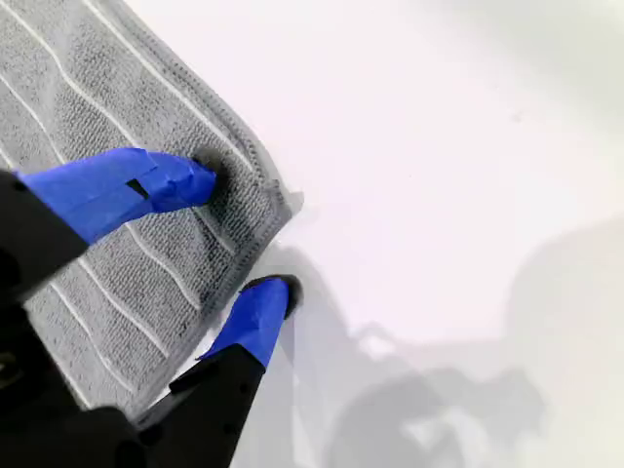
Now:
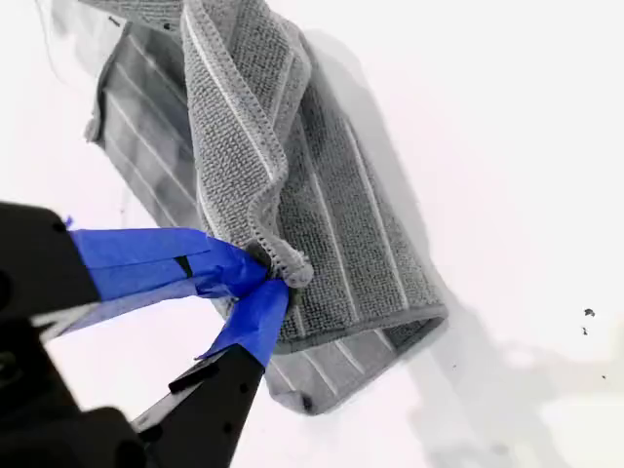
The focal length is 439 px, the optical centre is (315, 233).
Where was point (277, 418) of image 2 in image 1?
out of view
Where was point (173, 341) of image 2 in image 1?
out of view
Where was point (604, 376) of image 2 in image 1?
out of view
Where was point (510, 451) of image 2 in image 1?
out of view
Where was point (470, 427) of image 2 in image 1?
out of view
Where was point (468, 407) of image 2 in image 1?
out of view
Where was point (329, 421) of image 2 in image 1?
out of view
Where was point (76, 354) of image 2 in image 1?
out of view
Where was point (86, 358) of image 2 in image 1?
out of view
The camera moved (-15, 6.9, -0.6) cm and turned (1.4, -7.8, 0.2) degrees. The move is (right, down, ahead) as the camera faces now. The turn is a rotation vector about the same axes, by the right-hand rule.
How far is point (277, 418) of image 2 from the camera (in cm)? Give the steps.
In image 1: out of view, so can't triangulate
Depth by eye ≈ 30.2 cm
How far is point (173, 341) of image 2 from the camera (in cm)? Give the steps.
In image 1: out of view, so can't triangulate
Depth by eye ≈ 36.5 cm
